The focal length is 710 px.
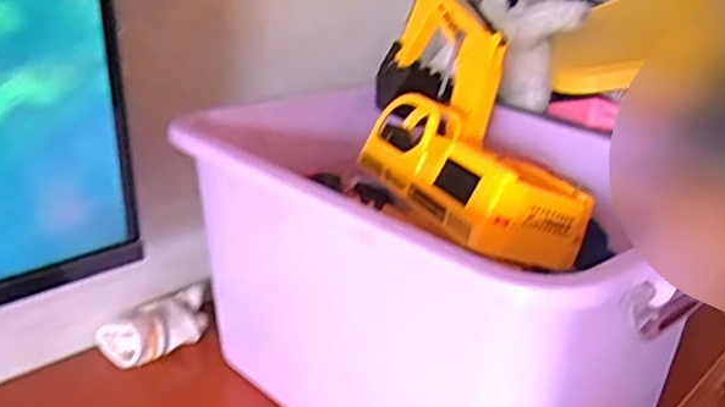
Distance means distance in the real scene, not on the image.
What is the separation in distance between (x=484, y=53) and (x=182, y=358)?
0.33 meters

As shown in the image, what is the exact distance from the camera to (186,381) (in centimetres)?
54.1

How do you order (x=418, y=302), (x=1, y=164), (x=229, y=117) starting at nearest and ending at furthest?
(x=418, y=302), (x=1, y=164), (x=229, y=117)

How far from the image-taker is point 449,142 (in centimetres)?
48.2

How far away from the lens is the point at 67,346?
55.9cm

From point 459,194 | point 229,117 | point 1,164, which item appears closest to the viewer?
point 1,164

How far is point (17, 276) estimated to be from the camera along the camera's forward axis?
43.0cm

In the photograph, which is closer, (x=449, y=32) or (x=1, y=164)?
(x=1, y=164)

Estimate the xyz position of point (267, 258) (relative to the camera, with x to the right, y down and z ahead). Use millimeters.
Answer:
(-58, 35, 456)

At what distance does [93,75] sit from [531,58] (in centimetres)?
35.9

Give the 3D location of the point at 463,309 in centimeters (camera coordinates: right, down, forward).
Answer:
(5.2, 5.4, 35.6)

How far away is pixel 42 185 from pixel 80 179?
20 mm

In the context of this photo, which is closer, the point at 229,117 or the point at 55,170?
the point at 55,170

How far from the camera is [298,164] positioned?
56.5cm

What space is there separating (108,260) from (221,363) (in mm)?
131

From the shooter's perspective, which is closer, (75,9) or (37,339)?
(75,9)

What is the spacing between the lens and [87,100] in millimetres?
425

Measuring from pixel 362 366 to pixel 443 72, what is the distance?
0.26 metres

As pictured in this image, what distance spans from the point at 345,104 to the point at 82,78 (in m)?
0.23

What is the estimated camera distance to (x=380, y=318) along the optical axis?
0.39 m

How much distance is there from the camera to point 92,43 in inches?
16.53

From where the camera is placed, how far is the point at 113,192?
452mm

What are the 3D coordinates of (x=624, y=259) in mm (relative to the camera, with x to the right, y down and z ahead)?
(122, 26, 320)
